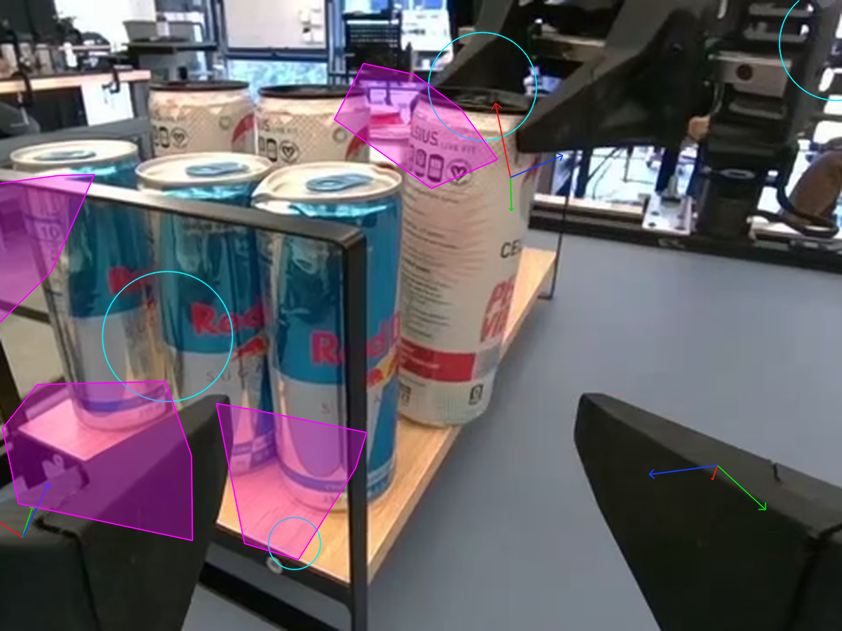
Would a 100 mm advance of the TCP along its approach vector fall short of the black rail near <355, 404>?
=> no
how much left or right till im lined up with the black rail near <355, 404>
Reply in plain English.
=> Looks like 9 mm to the left.
